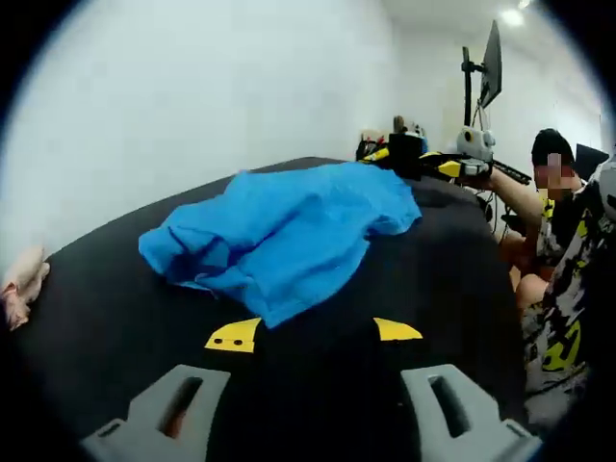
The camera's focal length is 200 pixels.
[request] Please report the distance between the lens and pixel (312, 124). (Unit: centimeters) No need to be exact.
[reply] 82 cm
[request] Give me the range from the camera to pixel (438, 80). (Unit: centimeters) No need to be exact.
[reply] 149 cm
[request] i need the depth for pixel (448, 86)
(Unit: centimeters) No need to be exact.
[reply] 146 cm
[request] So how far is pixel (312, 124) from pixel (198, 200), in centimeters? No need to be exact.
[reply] 64 cm
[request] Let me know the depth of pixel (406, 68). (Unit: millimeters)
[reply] 1600 mm
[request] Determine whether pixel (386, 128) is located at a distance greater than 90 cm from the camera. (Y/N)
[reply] Y
